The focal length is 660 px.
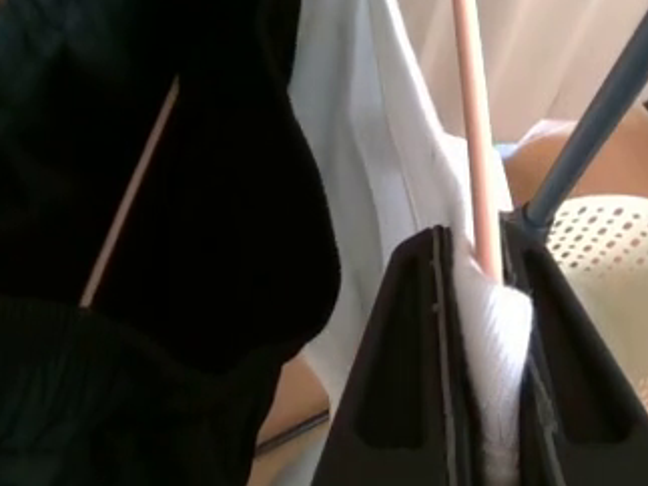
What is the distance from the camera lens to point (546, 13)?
102.6cm

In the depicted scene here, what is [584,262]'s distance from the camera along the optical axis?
1230mm

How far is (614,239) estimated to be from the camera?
1157 millimetres

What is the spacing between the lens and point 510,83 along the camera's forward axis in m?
1.188

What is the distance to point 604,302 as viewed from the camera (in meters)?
1.248

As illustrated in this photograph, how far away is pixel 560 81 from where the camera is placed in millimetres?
1279
